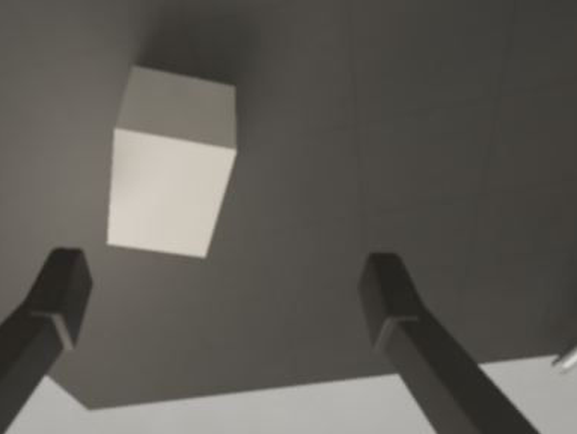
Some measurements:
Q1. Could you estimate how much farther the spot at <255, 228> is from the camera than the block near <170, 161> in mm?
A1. My estimate is 79 millimetres.

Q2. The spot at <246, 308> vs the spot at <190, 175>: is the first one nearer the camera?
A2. nope

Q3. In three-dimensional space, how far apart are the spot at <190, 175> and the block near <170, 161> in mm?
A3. Approximately 8 millimetres.

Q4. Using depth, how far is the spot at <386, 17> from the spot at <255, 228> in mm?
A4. Around 106 millimetres, point to point.

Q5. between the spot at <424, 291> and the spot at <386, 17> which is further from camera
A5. That's the spot at <424, 291>.

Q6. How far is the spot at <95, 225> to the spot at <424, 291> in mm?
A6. About 179 millimetres.

